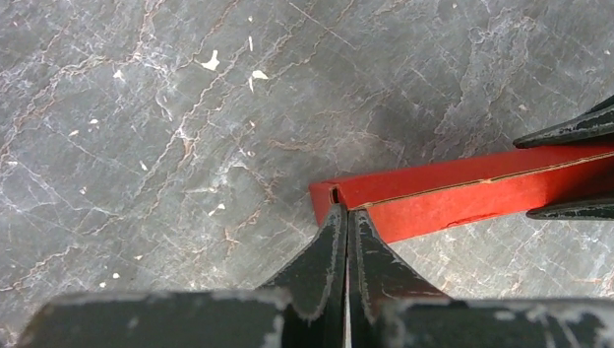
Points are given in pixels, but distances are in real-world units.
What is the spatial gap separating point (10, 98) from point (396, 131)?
19.4 centimetres

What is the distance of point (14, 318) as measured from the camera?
220mm

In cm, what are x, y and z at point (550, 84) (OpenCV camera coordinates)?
(15.2, -5.6, 24.8)

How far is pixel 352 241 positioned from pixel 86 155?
0.167 metres

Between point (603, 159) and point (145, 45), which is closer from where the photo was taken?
point (603, 159)

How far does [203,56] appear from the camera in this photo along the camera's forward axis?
22.7 centimetres

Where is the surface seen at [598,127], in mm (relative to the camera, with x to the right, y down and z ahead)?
(109, -17, 146)

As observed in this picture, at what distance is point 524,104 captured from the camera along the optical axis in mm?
246

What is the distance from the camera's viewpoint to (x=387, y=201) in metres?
0.146

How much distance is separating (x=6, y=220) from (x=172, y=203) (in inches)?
2.96

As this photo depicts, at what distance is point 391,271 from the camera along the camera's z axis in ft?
0.288

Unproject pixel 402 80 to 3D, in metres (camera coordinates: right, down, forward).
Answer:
(0.055, -0.054, 0.238)

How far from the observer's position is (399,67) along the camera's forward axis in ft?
0.781

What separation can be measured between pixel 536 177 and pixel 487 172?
23 millimetres

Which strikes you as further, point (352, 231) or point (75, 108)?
point (75, 108)

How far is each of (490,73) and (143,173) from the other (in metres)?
0.203

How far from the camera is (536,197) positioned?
0.532 feet

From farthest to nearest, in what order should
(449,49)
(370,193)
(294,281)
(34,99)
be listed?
(449,49) > (34,99) > (370,193) > (294,281)

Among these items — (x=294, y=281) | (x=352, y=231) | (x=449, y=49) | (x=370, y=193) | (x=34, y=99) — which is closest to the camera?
(x=294, y=281)

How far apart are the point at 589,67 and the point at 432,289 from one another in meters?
0.252

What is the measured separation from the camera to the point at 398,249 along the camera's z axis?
0.239 metres

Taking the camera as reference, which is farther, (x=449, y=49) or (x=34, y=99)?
(x=449, y=49)

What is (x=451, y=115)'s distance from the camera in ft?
0.792
